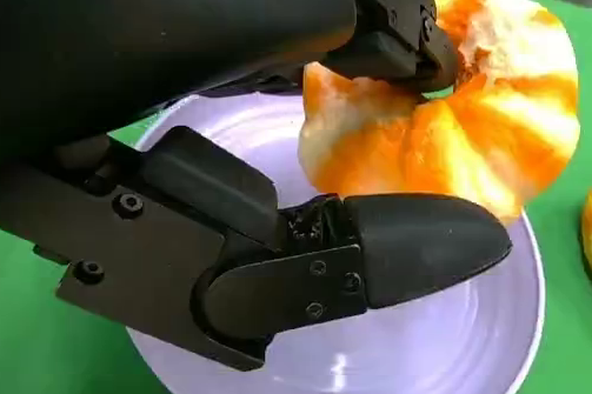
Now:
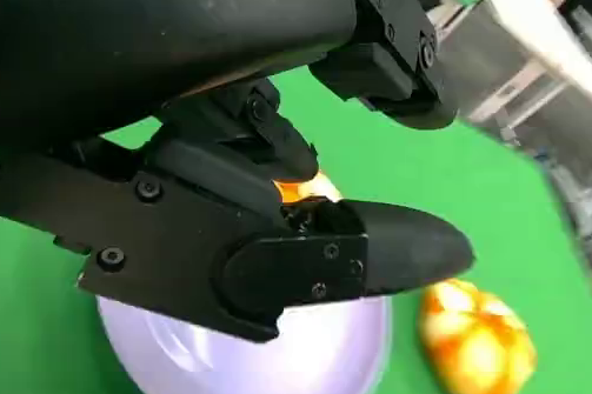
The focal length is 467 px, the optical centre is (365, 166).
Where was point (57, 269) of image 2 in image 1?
hidden
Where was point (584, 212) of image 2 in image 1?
out of view
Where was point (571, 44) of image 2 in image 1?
out of view
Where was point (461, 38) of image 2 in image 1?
out of view
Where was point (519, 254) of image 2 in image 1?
out of view
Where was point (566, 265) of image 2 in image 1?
out of view
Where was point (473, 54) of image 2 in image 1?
out of view
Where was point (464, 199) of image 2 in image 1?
out of view
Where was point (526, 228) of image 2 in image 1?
out of view
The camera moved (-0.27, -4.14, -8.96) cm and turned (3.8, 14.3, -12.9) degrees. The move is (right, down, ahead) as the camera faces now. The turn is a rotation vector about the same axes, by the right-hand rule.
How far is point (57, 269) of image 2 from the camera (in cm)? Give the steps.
In image 1: hidden, so can't triangulate
Depth ~ 24.3 cm
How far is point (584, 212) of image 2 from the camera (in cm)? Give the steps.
In image 1: out of view, so can't triangulate
Depth ~ 262.0 cm
